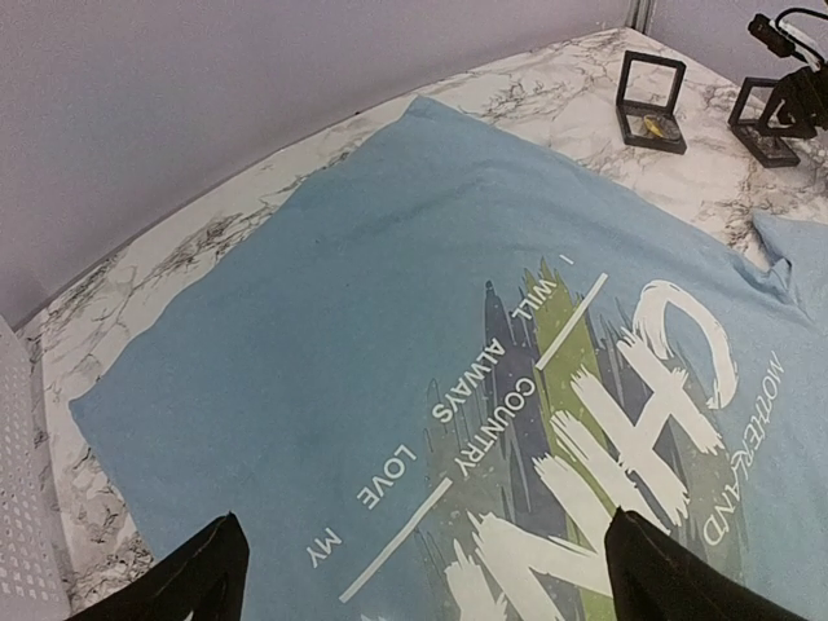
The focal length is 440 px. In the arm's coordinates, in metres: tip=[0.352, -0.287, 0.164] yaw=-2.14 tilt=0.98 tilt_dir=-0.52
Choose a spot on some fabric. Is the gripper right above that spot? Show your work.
Fabric: at (470, 349)
Spot straight below the gripper: (448, 554)
Error right in the image ≈ 0.019 m
Error up in the image ≈ 0.130 m
Image right, in the arm's axes = (cos(yaw), sin(yaw)) = (cos(-2.14), sin(-2.14)) = (-0.539, -0.842)
Image up, in the arm's axes = (-sin(yaw), cos(yaw)) = (0.842, -0.539)
Move = error right × image right + error up × image up = 0.019 × (-0.539, -0.842) + 0.130 × (0.842, -0.539) = (0.099, -0.086) m
Target = tip + move = (0.352, -0.287) + (0.099, -0.086) = (0.451, -0.373) m
Length of the move = √(0.099² + (-0.086)²) = 0.131 m
Lined up (within 0.02 m)? 0.131 ≥ 0.02, so no
